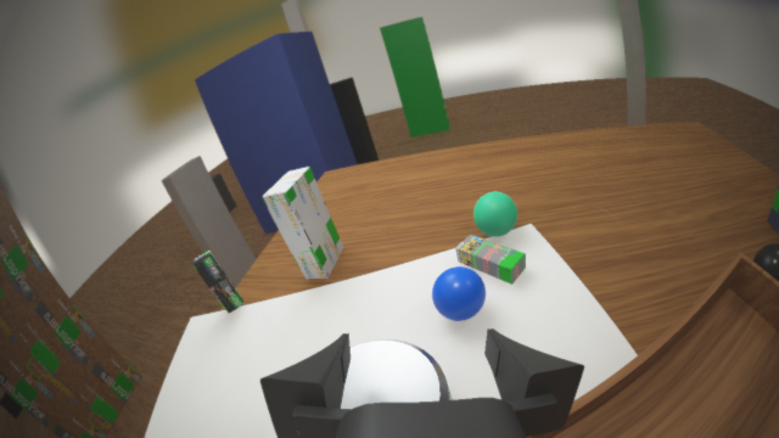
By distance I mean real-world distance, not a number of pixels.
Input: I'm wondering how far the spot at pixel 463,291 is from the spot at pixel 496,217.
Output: 9 centimeters
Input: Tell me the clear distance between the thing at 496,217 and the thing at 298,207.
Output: 15 centimeters
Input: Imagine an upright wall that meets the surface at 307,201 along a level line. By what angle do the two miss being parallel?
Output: 0°
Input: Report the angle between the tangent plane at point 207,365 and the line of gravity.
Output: 90°
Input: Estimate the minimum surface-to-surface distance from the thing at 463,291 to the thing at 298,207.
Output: 12 centimeters
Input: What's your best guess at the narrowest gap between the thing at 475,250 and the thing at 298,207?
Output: 13 centimeters
